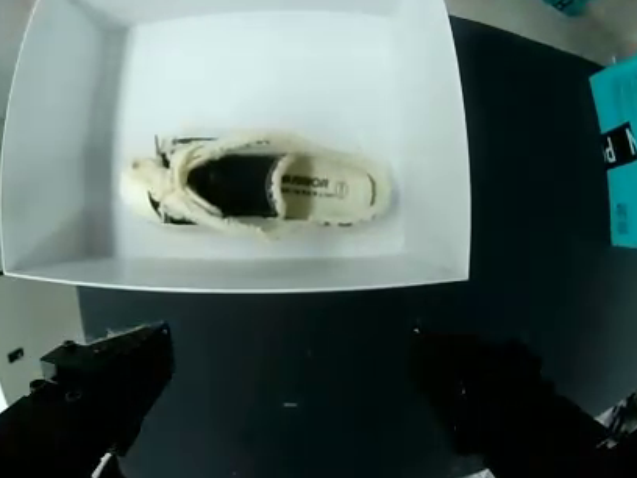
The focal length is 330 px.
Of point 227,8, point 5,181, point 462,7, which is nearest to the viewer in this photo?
point 5,181

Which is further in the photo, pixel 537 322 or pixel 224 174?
pixel 537 322

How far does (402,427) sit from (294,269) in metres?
0.275

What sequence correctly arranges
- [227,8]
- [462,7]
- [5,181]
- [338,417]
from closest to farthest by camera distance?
[5,181], [227,8], [338,417], [462,7]

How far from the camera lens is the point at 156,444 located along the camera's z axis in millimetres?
351

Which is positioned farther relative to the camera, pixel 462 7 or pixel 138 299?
pixel 462 7

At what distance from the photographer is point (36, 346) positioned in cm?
75.3

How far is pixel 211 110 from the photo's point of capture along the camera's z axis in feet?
1.060

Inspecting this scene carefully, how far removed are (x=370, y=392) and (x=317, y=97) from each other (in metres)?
0.346

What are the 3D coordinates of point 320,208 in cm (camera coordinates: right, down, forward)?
(0.2, -2.9, 31.9)

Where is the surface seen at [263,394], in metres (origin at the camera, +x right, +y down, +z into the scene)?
(-0.062, 0.184, 0.356)

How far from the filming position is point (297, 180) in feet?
1.038

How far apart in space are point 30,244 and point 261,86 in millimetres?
294

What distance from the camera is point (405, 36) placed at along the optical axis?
0.291 m

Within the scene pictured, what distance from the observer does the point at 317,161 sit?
31.3cm

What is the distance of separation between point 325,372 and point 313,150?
24.4 cm

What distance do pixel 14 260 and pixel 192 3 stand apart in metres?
0.332

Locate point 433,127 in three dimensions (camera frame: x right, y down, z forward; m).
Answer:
(0.099, -0.092, 0.257)

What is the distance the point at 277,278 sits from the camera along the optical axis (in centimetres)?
24.3

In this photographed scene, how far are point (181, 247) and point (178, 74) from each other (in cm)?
19.8

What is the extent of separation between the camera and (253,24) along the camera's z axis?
31.8cm

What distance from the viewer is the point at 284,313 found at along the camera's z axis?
35.0 centimetres

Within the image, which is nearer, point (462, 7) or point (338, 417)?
point (338, 417)
